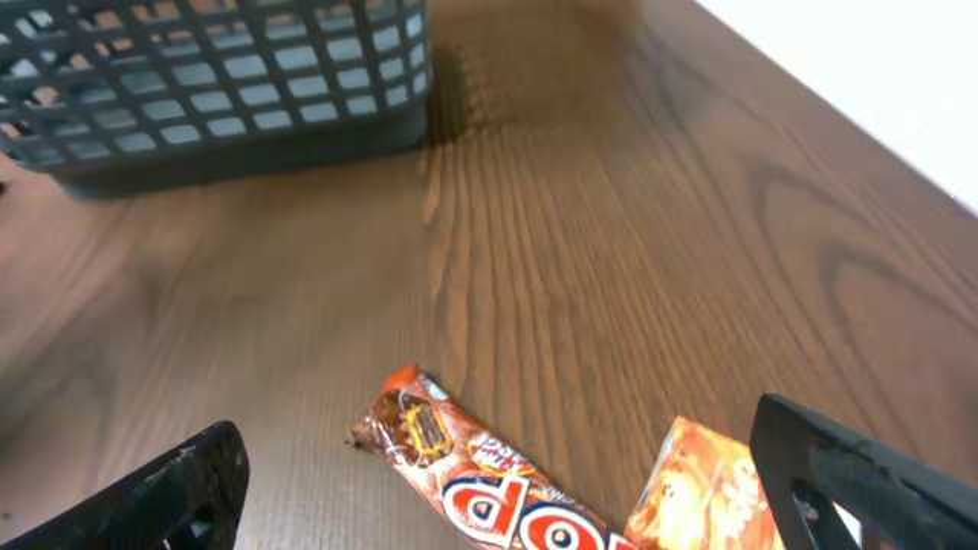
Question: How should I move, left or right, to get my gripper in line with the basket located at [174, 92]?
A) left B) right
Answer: A

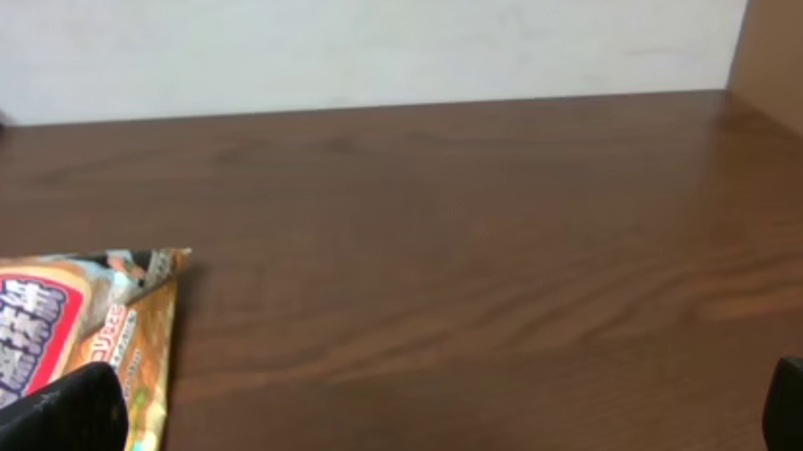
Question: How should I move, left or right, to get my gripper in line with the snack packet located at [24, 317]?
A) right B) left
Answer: B

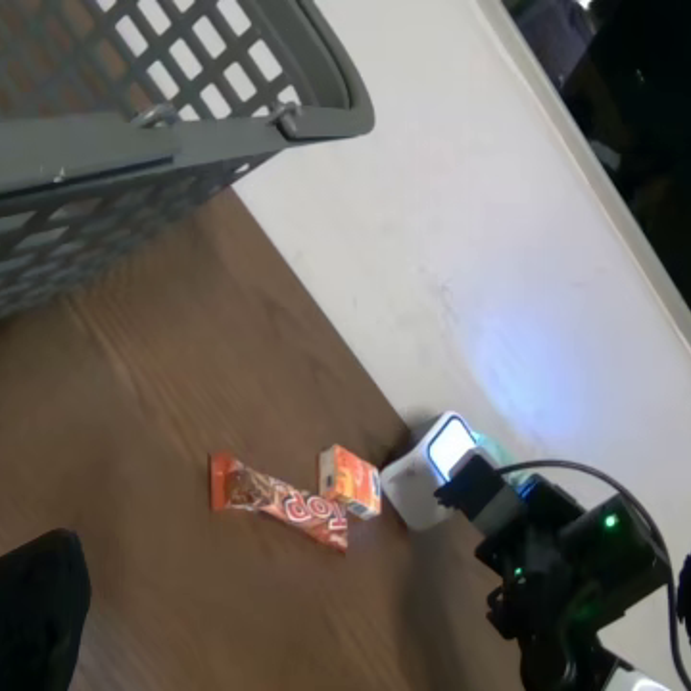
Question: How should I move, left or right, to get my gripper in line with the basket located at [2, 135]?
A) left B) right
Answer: A

